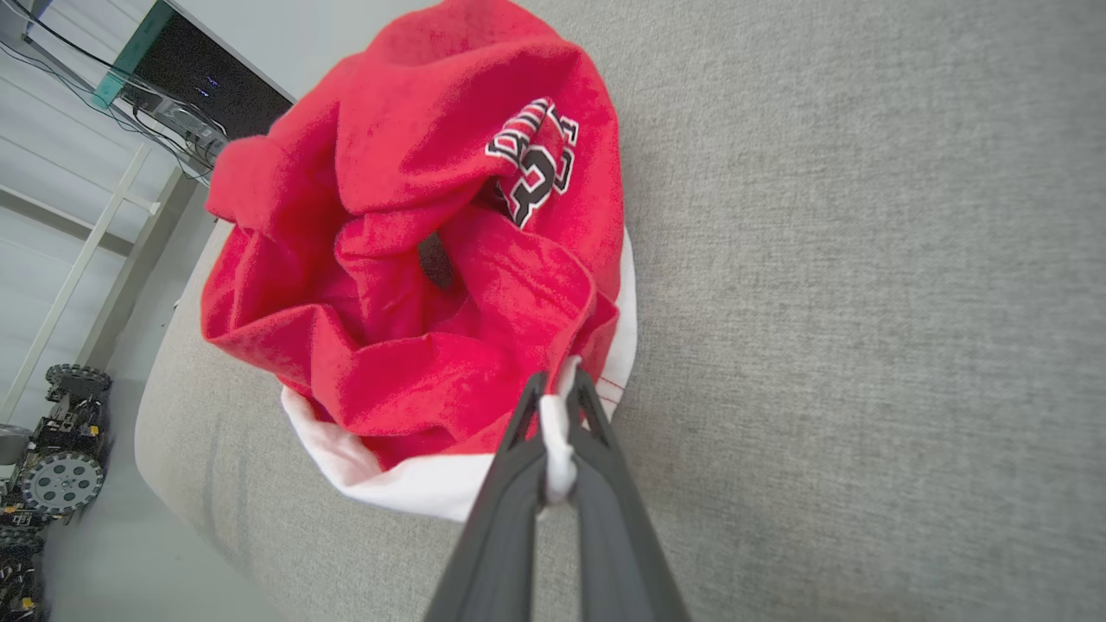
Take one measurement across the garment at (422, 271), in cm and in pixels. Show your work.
Actual span ~ 14.6 cm
Endpoints: (281, 381), (616, 122)
Span in the image = sqrt((616 - 281)**2 + (381 - 122)**2) = 423 px
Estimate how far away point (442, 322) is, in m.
0.17
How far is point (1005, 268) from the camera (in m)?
0.10
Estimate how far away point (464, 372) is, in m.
0.14
